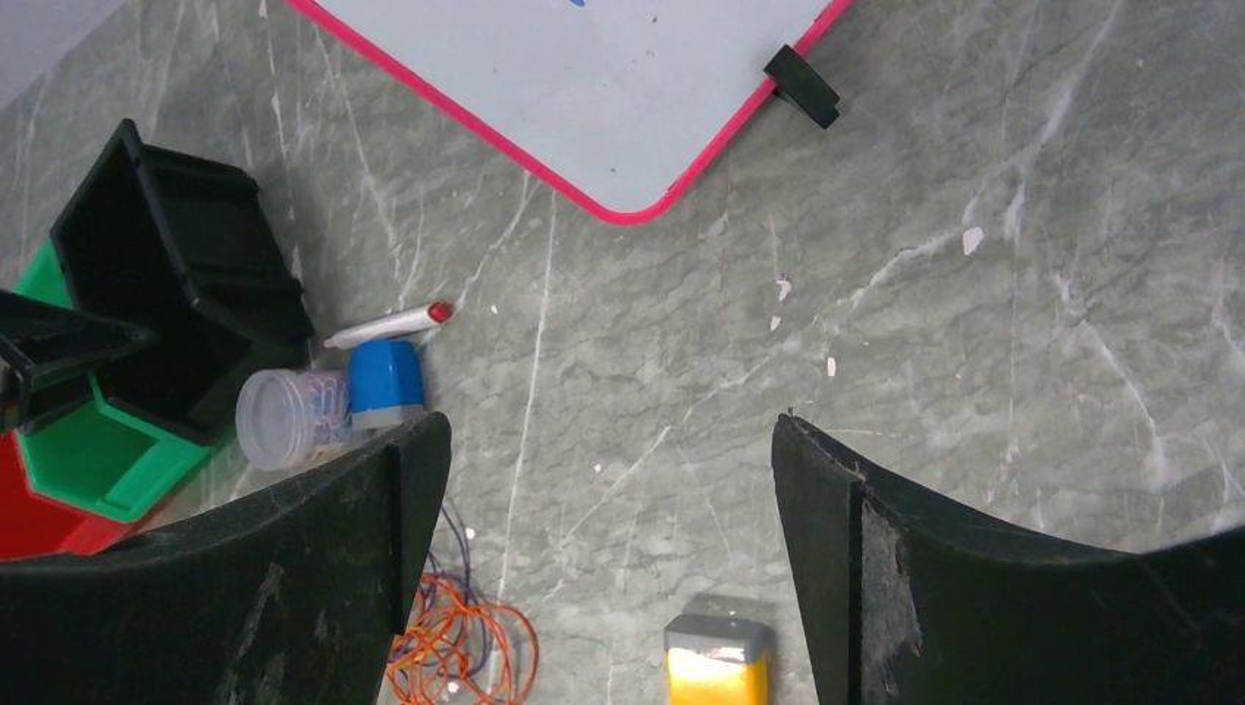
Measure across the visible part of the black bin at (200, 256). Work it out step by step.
Actual size ≈ 20.5 cm
Opposite edges: (131, 121), (228, 426)
Size in pixels = √((228 − 131)² + (426 − 121)²) = 320 px
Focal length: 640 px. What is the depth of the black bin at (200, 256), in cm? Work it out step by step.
Distance from the camera = focal length × actual size ÷ size in pixels = 640 × 20.5 ÷ 320 = 41.0 cm
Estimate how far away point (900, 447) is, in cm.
26.6
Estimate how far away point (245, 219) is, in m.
0.44
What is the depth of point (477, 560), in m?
0.37
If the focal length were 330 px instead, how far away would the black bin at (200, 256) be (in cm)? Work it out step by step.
Distance from the camera = focal length × actual size ÷ size in pixels = 330 × 20.5 ÷ 320 = 21.1 cm
